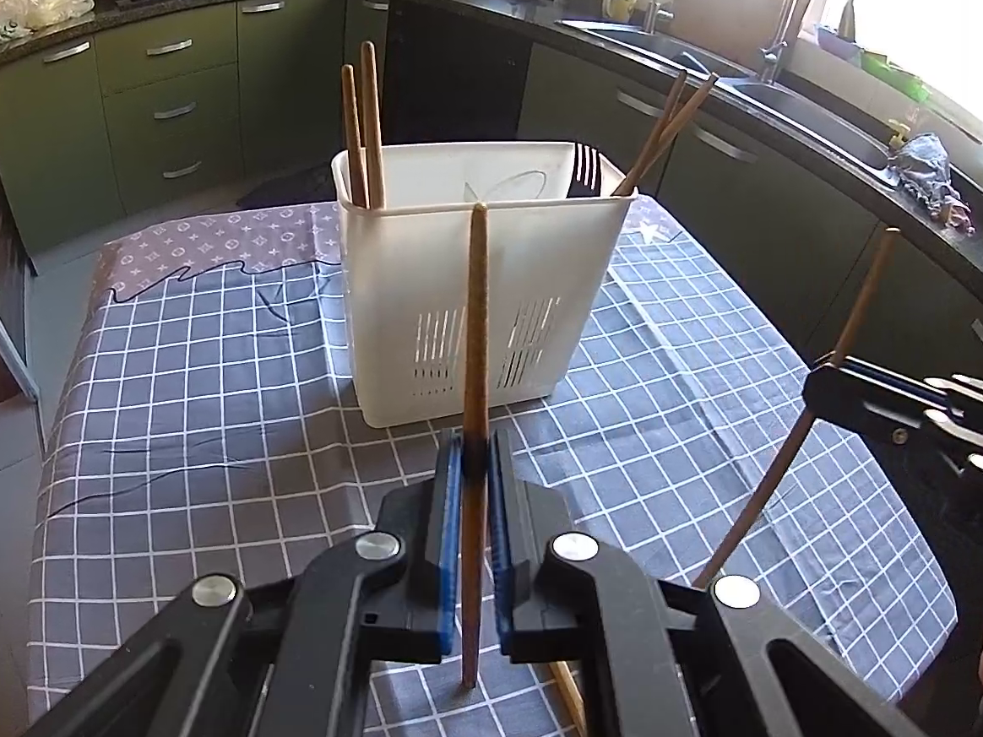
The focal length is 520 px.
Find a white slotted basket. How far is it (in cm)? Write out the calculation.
Position in the image: (552, 248)
Edge pixels: (344, 290), (606, 265)
Apparent span = sqrt((606 - 344)**2 + (290 - 265)**2) = 263 px
Real span ~ 13.4 cm
Depth = focal length * real span / apparent span = 520 * 13.4 / 263 = 26.5 cm
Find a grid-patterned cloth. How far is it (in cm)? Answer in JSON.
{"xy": [210, 435], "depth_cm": 29.0}
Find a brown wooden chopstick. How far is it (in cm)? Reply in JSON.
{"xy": [355, 153], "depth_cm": 18.6}
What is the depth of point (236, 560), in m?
0.235
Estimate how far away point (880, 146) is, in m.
0.873
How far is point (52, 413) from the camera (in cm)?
99.3
